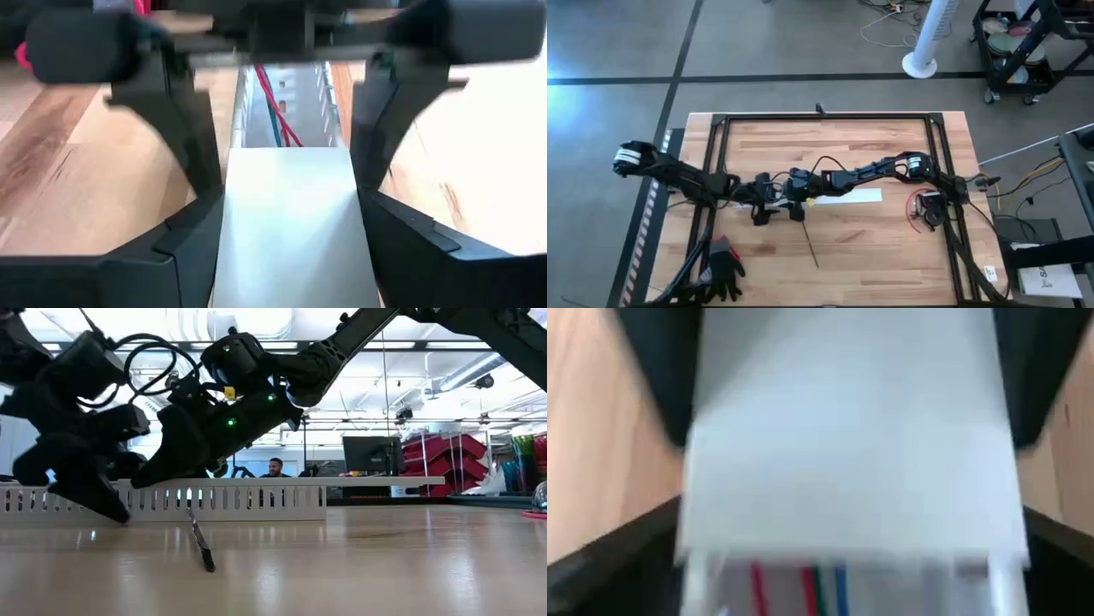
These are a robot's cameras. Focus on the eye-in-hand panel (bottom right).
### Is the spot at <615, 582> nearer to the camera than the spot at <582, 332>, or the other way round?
spot at <615, 582>

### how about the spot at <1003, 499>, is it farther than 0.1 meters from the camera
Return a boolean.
False

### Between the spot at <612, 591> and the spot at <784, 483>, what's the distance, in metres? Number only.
0.032

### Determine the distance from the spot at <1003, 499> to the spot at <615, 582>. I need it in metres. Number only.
0.064

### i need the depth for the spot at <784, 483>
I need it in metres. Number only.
0.077

